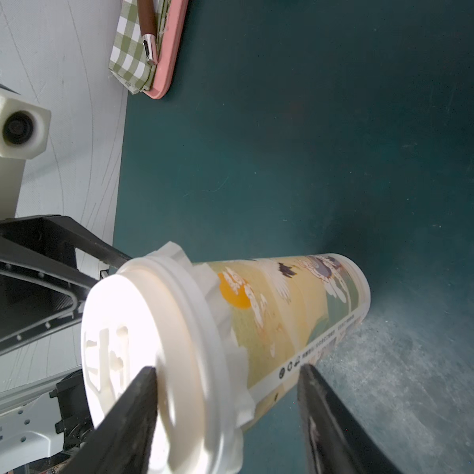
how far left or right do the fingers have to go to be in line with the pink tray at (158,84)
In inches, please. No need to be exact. left: 4
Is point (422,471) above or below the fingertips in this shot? Below
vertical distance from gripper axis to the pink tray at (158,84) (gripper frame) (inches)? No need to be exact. up: 4
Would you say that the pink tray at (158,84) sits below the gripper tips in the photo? No
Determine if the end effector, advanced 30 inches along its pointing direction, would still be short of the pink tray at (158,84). No
